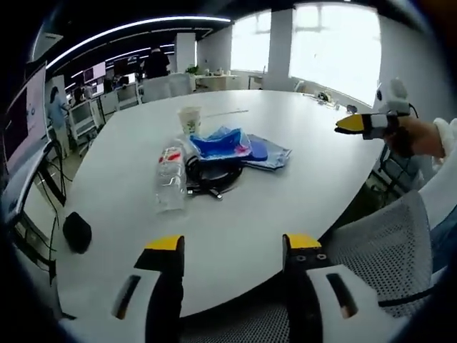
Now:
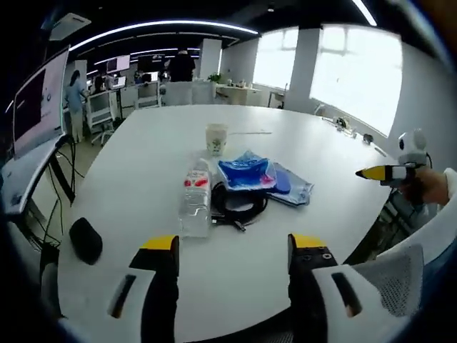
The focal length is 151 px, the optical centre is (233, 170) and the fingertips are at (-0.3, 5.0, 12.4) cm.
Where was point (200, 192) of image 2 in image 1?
[174, 166]
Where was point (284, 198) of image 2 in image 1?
[261, 164]
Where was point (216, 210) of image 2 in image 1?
[191, 182]
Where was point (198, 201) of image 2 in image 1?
[172, 173]
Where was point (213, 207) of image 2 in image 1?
[189, 180]
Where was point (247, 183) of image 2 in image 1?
[220, 153]
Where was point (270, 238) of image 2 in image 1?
[249, 203]
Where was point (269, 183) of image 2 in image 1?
[244, 152]
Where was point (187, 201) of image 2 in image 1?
[162, 175]
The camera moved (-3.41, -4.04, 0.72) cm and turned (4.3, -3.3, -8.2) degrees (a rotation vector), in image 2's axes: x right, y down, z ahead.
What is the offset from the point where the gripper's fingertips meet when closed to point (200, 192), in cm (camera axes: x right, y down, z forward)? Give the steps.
In image 1: (174, 166)
Lens distortion: too large to triangulate
Depth ≈ 24.3 cm
Right of the camera ≈ -5.4 cm
Down from the camera ≈ 3.7 cm
From the fingertips = (right, down, depth) - fingertips = (-5.4, 3.7, 24.3) - (-0.3, 5.0, 12.4) = (-5.1, -1.3, 11.9) cm
Between the fingers? no
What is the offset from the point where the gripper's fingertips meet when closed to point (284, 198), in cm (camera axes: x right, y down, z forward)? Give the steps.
In image 1: (261, 164)
Lens distortion: too large to triangulate
Depth ≈ 31.3 cm
Right of the camera ≈ 11.1 cm
Down from the camera ≈ 6.1 cm
From the fingertips = (right, down, depth) - fingertips = (11.1, 6.1, 31.3) - (-0.3, 5.0, 12.4) = (11.4, 1.1, 18.9) cm
Between the fingers? no
